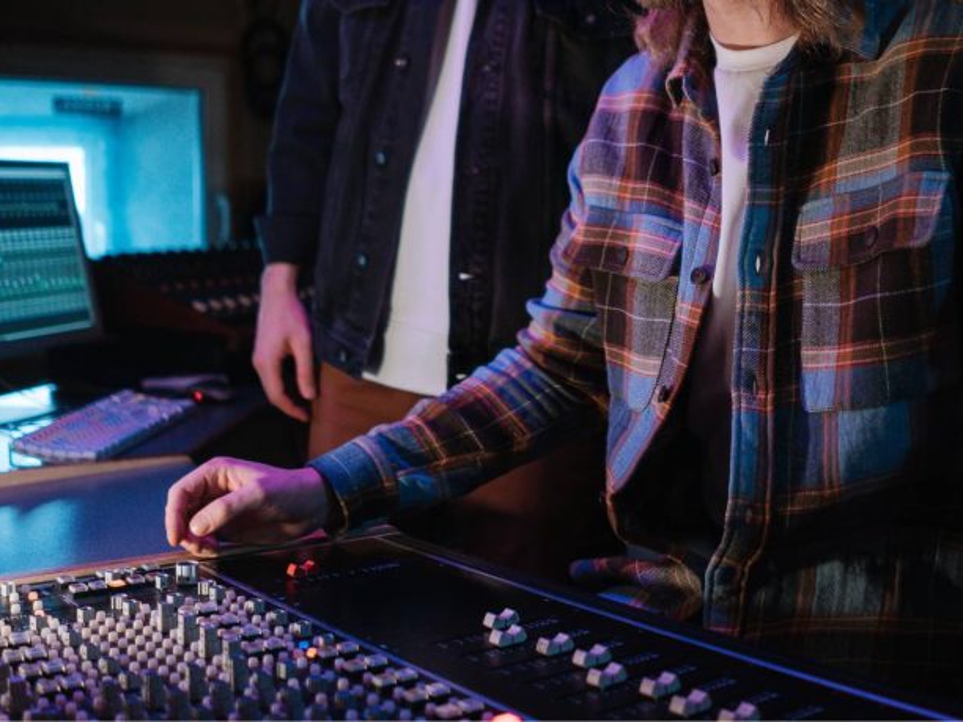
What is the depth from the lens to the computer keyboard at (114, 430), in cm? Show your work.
Opposite edges: (33, 459), (183, 398)
Physical span across the line of sight: about 26.6 cm
Apparent span = sqrt((183 - 33)^2 + (459 - 398)^2) = 162 px
Focal length: about 1470 px
Distance = focal length * physical span / apparent span = 1470 * 26.6 / 162 = 241.4 cm
